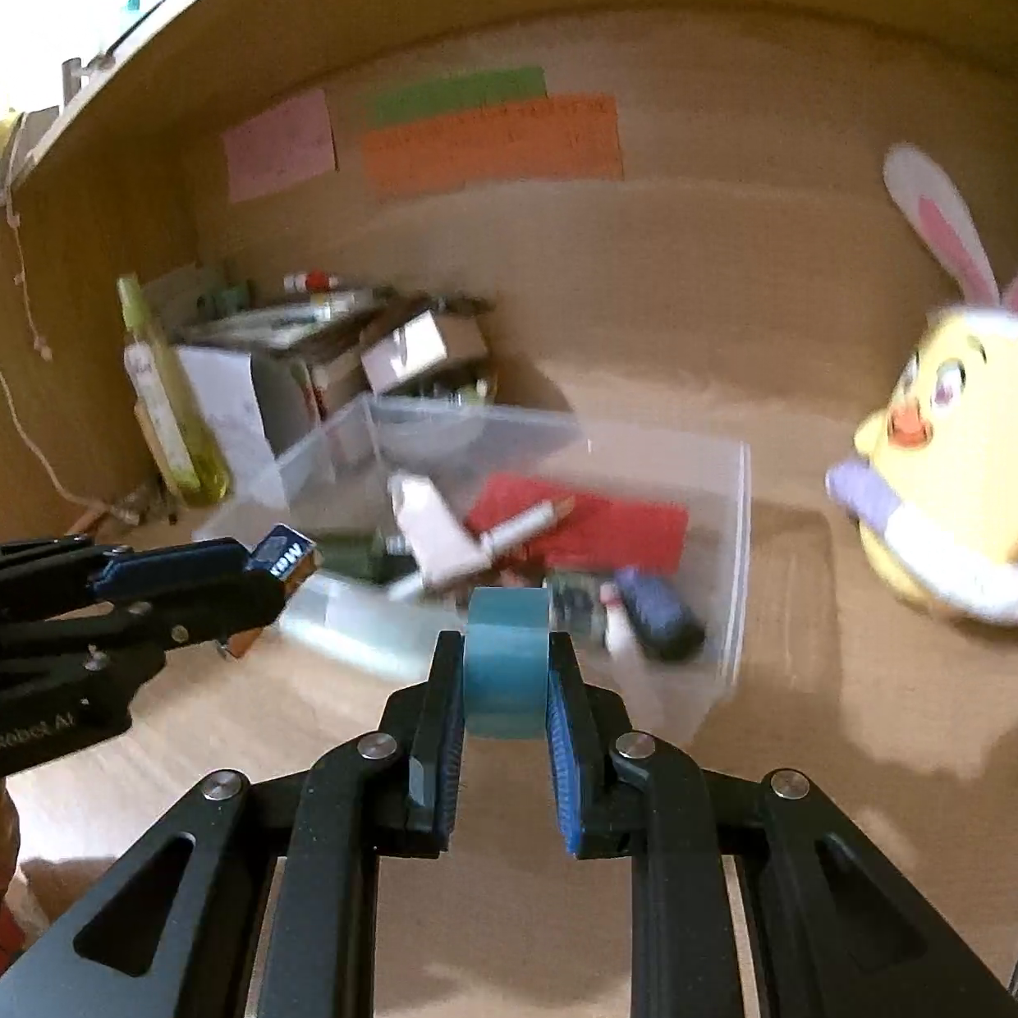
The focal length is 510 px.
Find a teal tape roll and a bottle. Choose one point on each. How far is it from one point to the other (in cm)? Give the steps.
Teal tape roll: at (505, 655), depth ≈ 10.5 cm
Bottle: at (194, 466), depth ≈ 38.3 cm
Difference in the image plane ≈ 27.6 cm
Depth difference = 38.3 - 10.5 = 27.8 cm
Straight-line distance = √(difference in the image plane² + depth difference²) = √(27.6² + 27.8²) = 39.2 cm
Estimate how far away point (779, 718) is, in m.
0.202
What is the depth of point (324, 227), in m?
0.386
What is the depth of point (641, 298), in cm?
32.9
